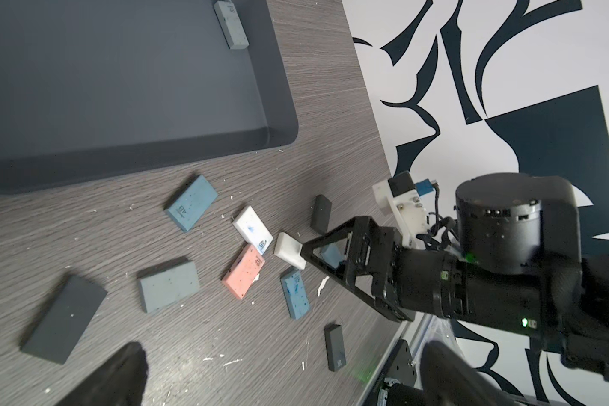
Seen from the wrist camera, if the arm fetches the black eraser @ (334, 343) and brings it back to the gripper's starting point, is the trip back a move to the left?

Yes

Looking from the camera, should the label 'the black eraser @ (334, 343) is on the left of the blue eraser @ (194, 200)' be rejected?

Yes

